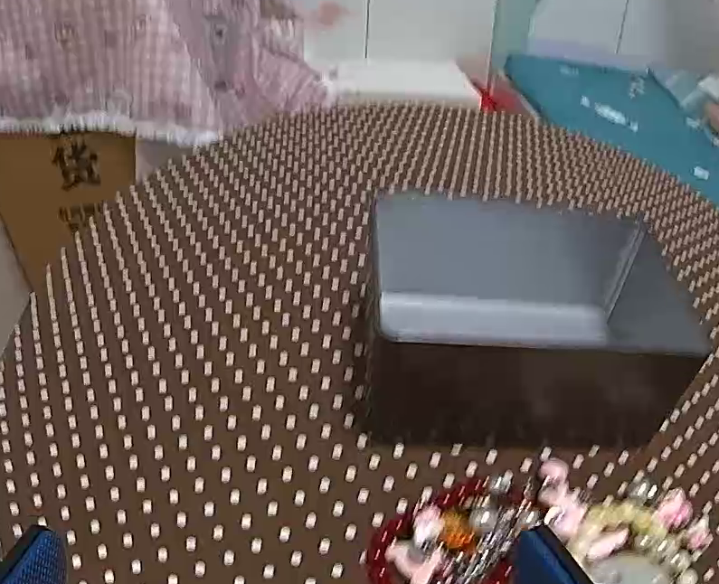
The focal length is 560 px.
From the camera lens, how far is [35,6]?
0.739m

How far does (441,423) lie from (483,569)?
0.062m

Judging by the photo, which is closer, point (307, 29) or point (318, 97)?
point (318, 97)

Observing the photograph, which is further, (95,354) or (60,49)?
(60,49)

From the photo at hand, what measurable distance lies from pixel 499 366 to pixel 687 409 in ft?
0.470

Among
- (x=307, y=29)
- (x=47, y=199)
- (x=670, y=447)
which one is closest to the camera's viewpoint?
(x=670, y=447)

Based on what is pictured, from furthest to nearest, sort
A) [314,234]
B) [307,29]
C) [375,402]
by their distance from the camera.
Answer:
[307,29], [314,234], [375,402]

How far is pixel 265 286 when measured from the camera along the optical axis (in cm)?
30.9

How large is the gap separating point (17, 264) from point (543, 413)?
125.2 cm

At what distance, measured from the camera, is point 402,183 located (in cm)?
39.8

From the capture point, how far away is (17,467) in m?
0.208

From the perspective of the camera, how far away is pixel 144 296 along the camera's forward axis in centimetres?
29.8

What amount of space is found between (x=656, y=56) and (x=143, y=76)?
61.36 inches

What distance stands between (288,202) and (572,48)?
5.037 feet

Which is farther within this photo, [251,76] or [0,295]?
[251,76]

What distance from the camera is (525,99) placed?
4.451ft

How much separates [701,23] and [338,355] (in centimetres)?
188.5

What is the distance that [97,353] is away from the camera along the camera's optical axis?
26.4cm

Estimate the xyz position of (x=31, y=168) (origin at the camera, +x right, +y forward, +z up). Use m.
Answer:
(-0.641, 0.955, 0.271)

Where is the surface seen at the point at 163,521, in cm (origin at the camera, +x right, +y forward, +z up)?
(-7.8, 19.8, -9.1)

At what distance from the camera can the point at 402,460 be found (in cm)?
22.8

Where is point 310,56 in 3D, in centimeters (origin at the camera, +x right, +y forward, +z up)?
(-12.7, 156.1, 71.1)

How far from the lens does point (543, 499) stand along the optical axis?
207mm
